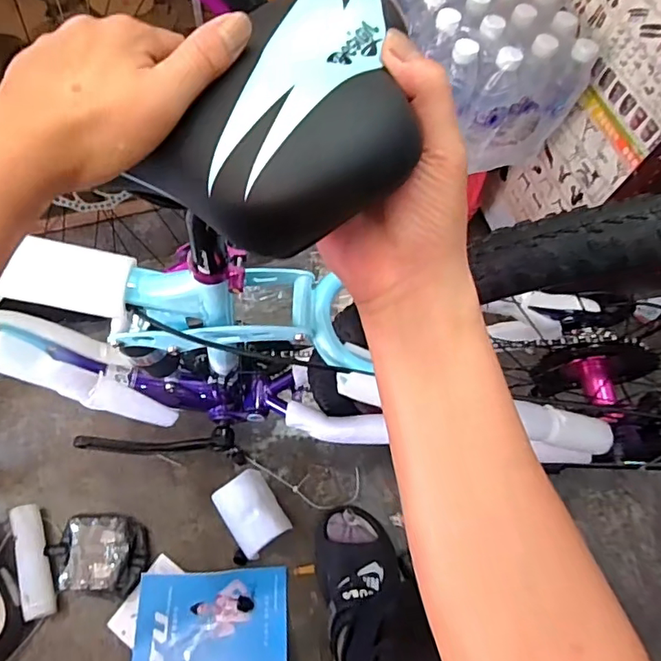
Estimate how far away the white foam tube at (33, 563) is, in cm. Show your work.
Edge pixels: (22, 505), (41, 619)
Actual size ≈ 16.5 cm
Apparent size = sqrt((41 - 22)^2 + (619 - 505)^2) = 116 px
Focal length ≈ 520 px
Distance from the camera = focal length * actual size / apparent size = 520 * 16.5 / 116 = 74.0 cm
